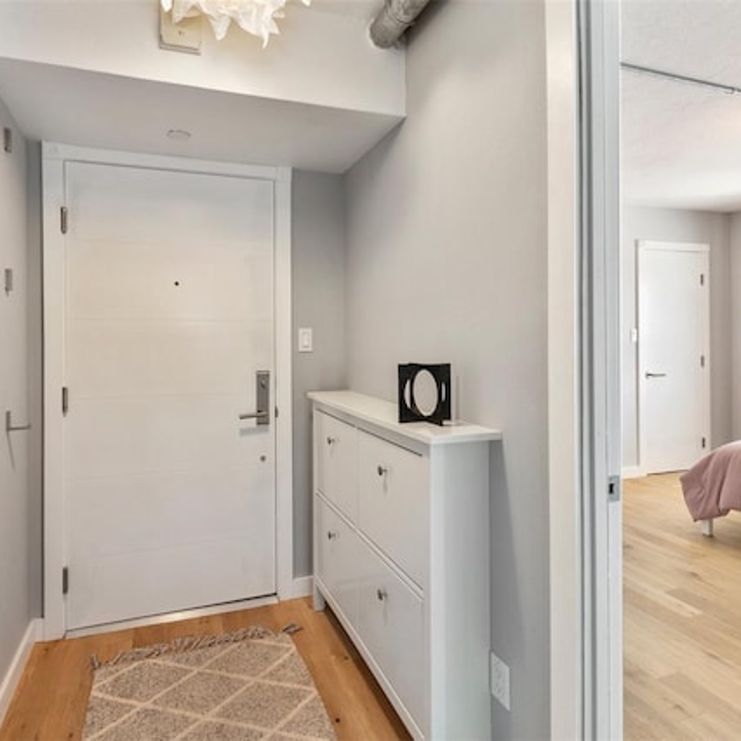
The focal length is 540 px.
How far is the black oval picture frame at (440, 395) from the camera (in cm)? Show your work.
Edge pixels: (423, 363), (423, 422)
True size ≈ 18.9 cm
Size in pixels = 422 - 363 = 59 px
Distance = focal length · true size / size in pixels = 540 · 18.9 / 59 = 173.0 cm
